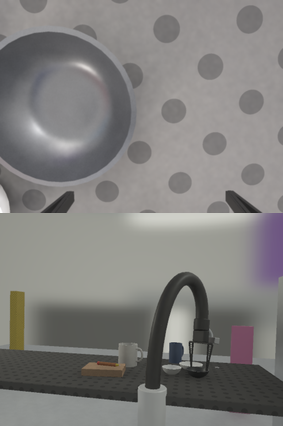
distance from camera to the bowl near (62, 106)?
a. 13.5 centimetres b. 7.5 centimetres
a
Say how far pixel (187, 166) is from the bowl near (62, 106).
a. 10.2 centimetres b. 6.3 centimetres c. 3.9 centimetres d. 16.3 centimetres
a
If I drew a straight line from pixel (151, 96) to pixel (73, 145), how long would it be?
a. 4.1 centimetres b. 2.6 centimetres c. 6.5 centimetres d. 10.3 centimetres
c
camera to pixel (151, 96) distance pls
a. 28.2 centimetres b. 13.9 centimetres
b
